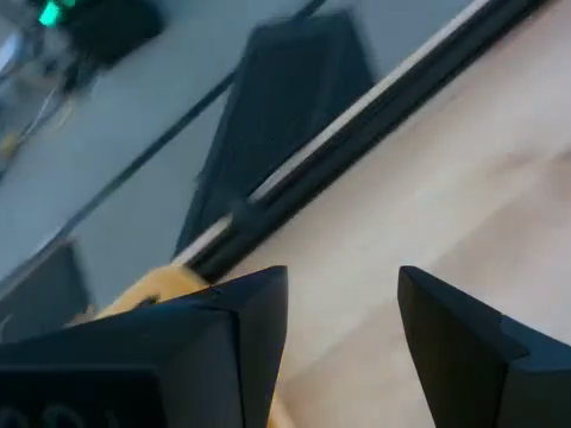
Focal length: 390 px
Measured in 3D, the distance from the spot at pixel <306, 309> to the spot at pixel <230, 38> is 2.0 metres.
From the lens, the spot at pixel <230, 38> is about 1.9 metres away.
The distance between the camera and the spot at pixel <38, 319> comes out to 1.7 metres.
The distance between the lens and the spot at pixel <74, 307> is 1.6 metres.
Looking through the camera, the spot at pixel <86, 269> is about 1.7 metres away.
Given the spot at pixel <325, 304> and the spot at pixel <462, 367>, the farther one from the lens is the spot at pixel <325, 304>.
